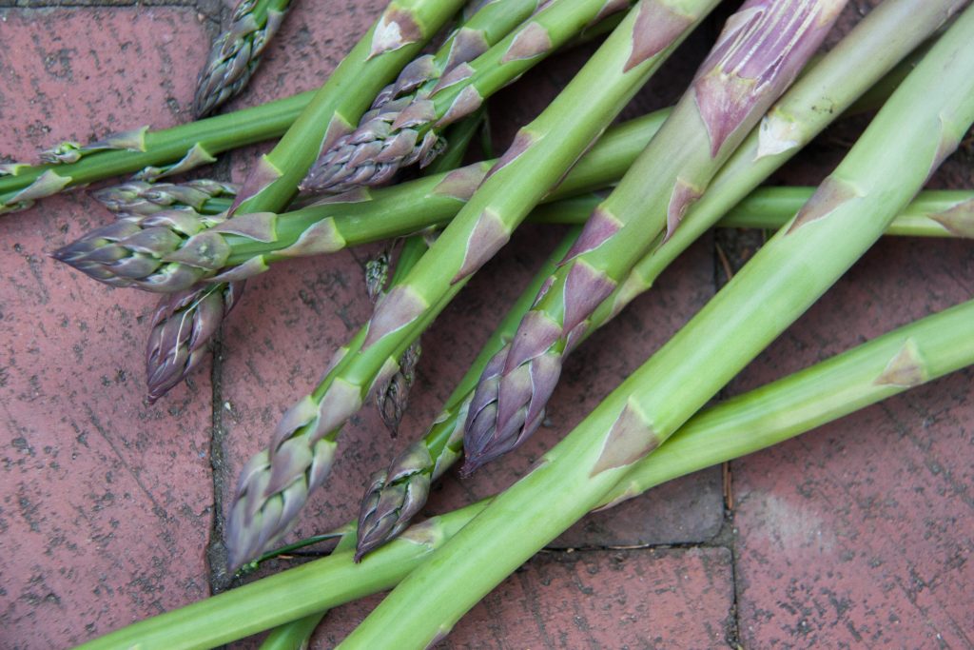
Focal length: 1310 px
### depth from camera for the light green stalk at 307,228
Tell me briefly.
The light green stalk at 307,228 lies at roughly 263 mm from the camera.

